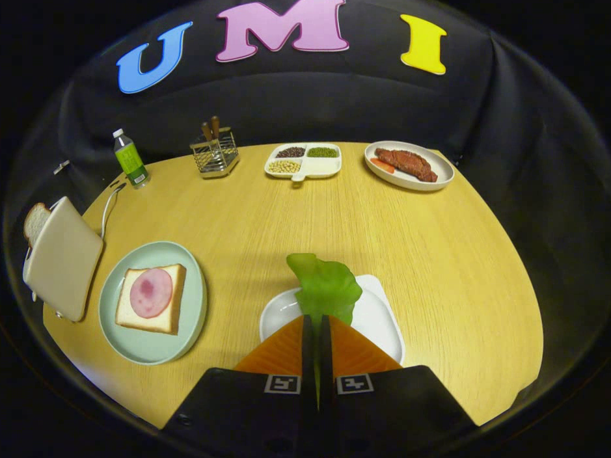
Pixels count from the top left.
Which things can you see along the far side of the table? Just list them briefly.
Bottle, wire rack, divided dish, plate of meat.
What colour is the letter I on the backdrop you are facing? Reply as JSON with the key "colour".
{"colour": "yellow"}
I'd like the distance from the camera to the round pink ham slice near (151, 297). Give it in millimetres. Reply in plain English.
208 mm or so.
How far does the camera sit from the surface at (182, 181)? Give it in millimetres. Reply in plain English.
Depth: 467 mm.
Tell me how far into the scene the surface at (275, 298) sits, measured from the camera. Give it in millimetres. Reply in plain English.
About 217 mm.
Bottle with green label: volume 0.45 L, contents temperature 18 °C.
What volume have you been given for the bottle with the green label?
The bottle's volume is given as 0.45 L.
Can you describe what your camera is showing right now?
My gripper is holding a green lettuce leaf over a white dish on a wooden table, with other food around it and large colourful letters on a dark backdrop behind.
